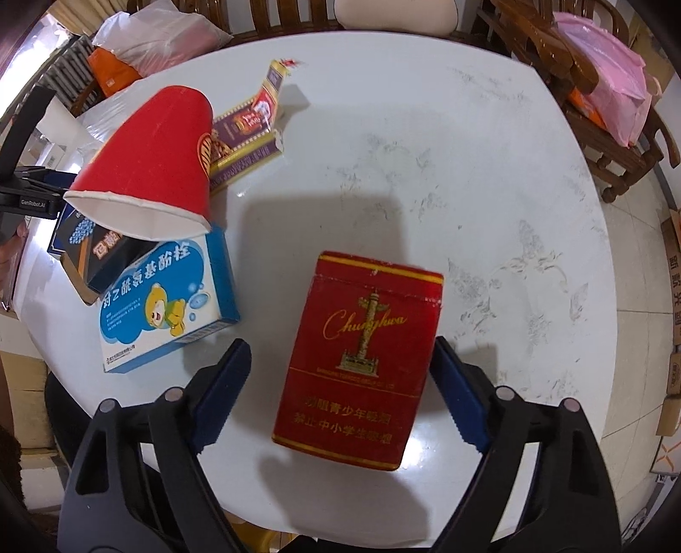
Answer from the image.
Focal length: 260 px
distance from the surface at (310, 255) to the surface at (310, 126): 100 millimetres.
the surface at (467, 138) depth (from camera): 152 millimetres.
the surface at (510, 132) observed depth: 152 millimetres.
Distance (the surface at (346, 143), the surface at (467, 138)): 87 millimetres.
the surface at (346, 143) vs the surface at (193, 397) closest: The surface at (193, 397).
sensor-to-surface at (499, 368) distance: 109 millimetres.
